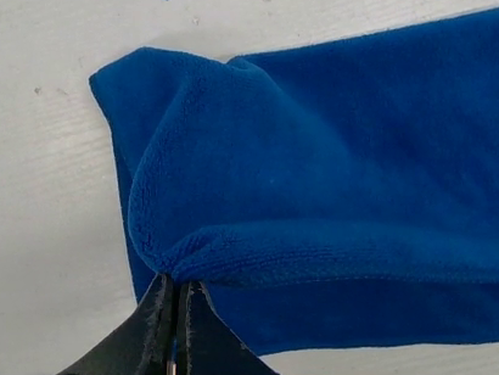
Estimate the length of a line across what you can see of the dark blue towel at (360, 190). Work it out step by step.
True size ≈ 14.8 cm
Edges: (341, 40), (381, 345)
Size in pixels = √((381 − 341)² + (345 − 40)²) = 308 px
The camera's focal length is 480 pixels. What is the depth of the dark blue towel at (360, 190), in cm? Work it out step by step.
Depth = focal length × true size / size in pixels = 480 × 14.8 / 308 = 23.1 cm
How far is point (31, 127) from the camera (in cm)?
23.6
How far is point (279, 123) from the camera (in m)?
0.211
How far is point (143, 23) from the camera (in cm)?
22.7
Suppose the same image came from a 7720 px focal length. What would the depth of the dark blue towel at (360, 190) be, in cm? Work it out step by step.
Depth = focal length × true size / size in pixels = 7720 × 14.8 / 308 = 371.0 cm
